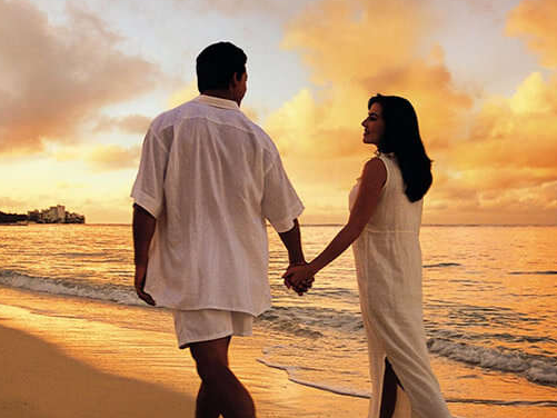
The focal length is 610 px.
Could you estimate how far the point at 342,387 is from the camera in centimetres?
621

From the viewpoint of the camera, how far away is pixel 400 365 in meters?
3.18

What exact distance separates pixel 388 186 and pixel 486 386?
14.5 feet

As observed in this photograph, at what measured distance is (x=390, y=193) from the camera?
3.20 m

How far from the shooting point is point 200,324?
8.62 feet

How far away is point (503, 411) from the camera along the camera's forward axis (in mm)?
5573

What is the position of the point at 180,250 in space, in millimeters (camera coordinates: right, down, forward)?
(-422, 180, 2664)

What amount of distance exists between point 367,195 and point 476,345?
6.87m

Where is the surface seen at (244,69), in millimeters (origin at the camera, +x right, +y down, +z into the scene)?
(-159, -649, 2852)

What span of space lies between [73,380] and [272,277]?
53.8ft

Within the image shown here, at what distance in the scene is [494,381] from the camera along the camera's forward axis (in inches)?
274

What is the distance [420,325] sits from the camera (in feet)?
10.7

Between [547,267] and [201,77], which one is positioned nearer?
[201,77]

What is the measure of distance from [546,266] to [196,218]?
2547cm

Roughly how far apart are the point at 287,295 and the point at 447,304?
3992mm

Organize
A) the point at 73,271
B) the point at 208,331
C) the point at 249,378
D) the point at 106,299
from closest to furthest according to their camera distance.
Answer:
the point at 208,331 → the point at 249,378 → the point at 106,299 → the point at 73,271

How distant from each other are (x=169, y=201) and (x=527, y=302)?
44.8ft

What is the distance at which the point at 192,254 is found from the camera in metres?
2.63

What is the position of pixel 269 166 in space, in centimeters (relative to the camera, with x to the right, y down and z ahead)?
(-4, -20, 282)

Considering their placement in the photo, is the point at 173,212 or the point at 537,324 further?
the point at 537,324

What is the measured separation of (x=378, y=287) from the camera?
320cm

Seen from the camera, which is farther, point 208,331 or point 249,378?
point 249,378

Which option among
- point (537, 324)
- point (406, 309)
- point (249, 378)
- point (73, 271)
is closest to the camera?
point (406, 309)
